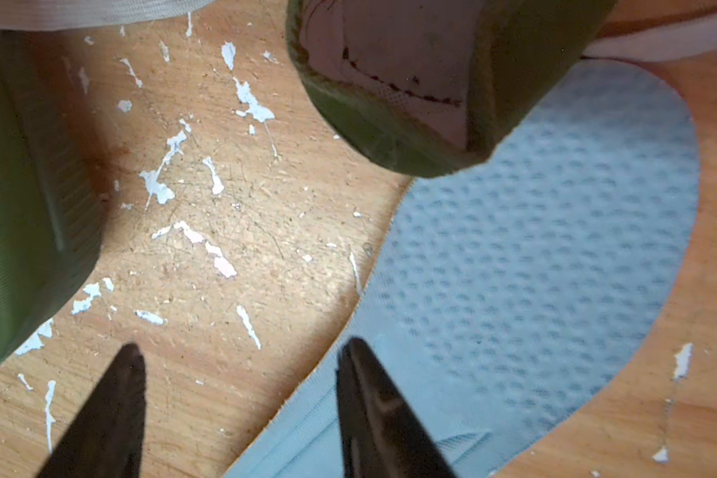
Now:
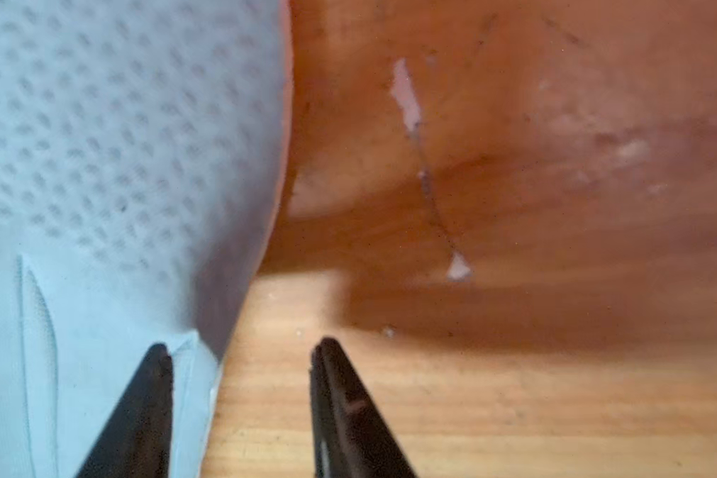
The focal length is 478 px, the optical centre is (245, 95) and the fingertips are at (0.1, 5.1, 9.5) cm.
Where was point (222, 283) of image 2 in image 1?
[521, 410]
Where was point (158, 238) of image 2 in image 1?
[494, 368]
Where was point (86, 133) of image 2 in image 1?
[479, 291]
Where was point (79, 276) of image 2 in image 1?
[413, 364]
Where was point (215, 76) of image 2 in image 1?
[597, 309]
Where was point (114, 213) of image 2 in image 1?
[467, 340]
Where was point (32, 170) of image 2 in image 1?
[427, 293]
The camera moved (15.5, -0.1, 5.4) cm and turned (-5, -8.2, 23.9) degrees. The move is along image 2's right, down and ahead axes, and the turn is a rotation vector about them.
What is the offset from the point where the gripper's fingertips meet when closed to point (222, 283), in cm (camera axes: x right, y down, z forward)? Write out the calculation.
In image 1: (521, 410)
Lens distortion: small
Corrected for the turn = (521, 410) rotated by (5, 8.2, -23.9) degrees = (713, 227)
Parallax in x = 713 - 222 = 491 px
Pixels from centre = 713 - 245 = 468 px
Depth = (focal length × move right - pixels from centre × move ahead) / parallax = (478 × 15.5 - 468 × 5.4) / 491 = (7409 - 2527.2) / 491 = 4881.8 / 491 = 9.9 cm
Right of the camera ≈ -0.5 cm
Down from the camera ≈ 3.6 cm
From the fingertips = (right, down, depth) - fingertips = (-0.5, 3.6, 9.9) - (0.1, 5.1, 9.5) = (-0.6, -1.5, 0.4) cm
Would closing now pinch that exact spot? maybe
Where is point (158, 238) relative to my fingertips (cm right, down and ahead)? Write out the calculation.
In image 1: (494, 368)
Lens distortion: small
Corrected for the turn = (494, 368) rotated by (5, 8.2, -23.9) degrees = (666, 197)
Parallax in x = 666 - 158 = 508 px
Pixels from centre = 666 - 245 = 421 px
Depth = (focal length × move right - pixels from centre × move ahead) / parallax = (478 × 15.5 - 421 × 5.4) / 508 = (7409 - 2273.4) / 508 = 5135.6 / 508 = 10.1 cm
Right of the camera ≈ -1.8 cm
Down from the camera ≈ 2.8 cm
From the fingertips = (right, down, depth) - fingertips = (-1.8, 2.8, 10.1) - (0.1, 5.1, 9.5) = (-1.9, -2.3, 0.6) cm
Would closing now pinch that exact spot? no
